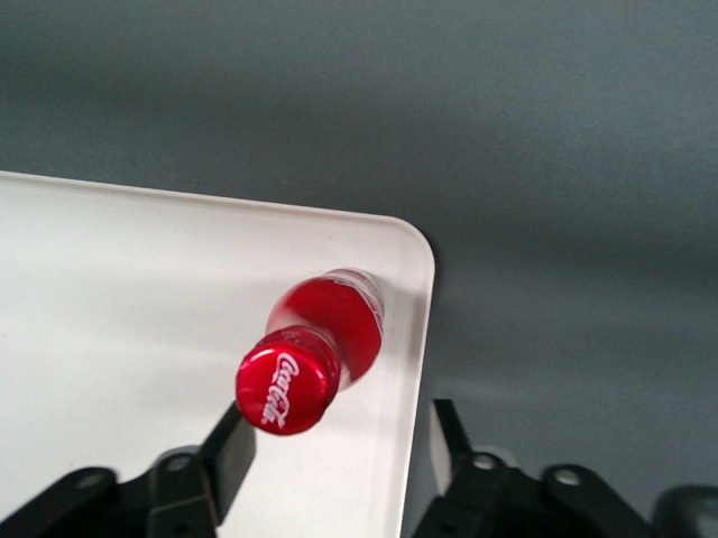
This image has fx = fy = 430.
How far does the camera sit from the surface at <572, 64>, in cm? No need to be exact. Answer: 29 centimetres
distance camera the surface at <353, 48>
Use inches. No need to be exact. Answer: 12 inches
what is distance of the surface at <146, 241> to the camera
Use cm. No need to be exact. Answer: 31 centimetres
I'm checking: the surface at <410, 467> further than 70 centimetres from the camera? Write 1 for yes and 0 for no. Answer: 0
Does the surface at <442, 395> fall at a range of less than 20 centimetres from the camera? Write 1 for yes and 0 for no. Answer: 0
